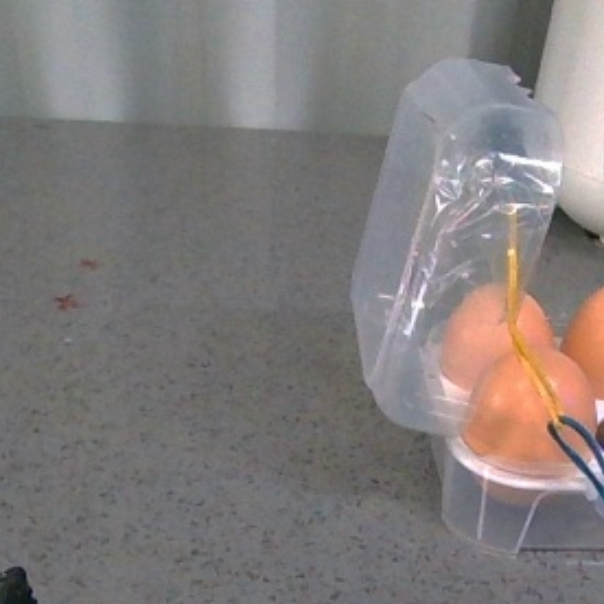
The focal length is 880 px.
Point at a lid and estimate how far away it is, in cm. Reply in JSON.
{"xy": [473, 158], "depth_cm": 21.8}
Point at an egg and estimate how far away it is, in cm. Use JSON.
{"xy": [478, 355], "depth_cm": 26.6}
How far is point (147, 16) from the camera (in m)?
0.68
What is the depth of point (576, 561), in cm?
27.9
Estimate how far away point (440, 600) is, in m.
0.26
